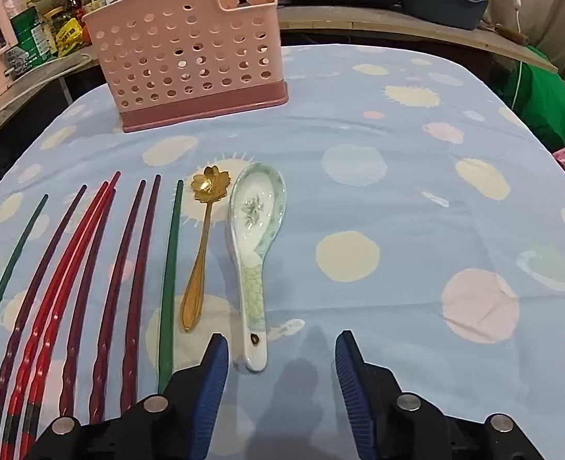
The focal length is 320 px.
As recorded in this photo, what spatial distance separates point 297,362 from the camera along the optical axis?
0.455 feet

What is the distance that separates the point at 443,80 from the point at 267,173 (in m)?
0.318

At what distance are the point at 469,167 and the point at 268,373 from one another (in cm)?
21.2

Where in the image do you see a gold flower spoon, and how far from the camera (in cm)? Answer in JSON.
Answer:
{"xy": [198, 252], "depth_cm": 18.9}

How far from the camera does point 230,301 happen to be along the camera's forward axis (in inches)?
6.45

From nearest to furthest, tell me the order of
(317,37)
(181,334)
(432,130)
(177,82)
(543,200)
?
(181,334), (543,200), (432,130), (177,82), (317,37)

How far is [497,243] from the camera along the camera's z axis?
0.171m

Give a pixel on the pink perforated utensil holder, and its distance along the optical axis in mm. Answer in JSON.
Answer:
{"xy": [191, 52], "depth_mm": 261}

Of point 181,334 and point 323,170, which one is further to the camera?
point 323,170

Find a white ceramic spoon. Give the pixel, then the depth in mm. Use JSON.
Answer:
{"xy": [252, 256], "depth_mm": 177}

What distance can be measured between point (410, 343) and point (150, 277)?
14.9 cm

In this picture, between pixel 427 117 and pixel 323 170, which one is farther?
pixel 427 117

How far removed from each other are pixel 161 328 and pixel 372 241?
0.127 m

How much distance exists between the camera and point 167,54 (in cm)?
25.9

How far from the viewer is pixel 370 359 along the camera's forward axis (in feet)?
0.444

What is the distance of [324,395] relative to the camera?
127 millimetres

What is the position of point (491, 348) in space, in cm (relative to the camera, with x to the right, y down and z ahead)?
(10.5, 5.6, 12.8)

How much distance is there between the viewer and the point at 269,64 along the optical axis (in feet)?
0.925

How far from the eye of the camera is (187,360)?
0.143 m

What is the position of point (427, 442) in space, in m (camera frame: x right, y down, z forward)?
(0.033, 0.047, 0.056)

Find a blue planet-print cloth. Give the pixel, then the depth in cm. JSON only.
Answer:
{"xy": [436, 225], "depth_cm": 18.4}
